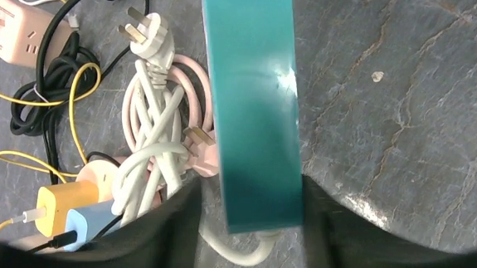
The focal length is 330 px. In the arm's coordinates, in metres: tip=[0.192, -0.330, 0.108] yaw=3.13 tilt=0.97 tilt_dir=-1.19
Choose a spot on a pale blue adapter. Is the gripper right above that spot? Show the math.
Pale blue adapter: pixel (88, 222)
Going straight down, the gripper lands at: (251, 185)
Gap right in the picture ≈ -0.167 m
Gap up in the picture ≈ -0.044 m
Picture right, in the arm's axes = (cos(yaw), sin(yaw)) = (cos(3.13), sin(3.13)) = (-1.000, 0.012)
Picture up, in the arm's axes = (-sin(yaw), cos(yaw)) = (-0.012, -1.000)
Move = gap right * picture right + gap up * picture up = -0.167 * (-1.000, 0.012) + (-0.044) * (-0.012, -1.000) = (0.168, 0.042) m
Target = tip + move = (0.192, -0.330) + (0.168, 0.042) = (0.360, -0.288) m
Distance to move = sqrt(0.168^2 + 0.042^2) = 0.173 m
Lined up (within 0.02 m)? 0.173 >= 0.02, so no
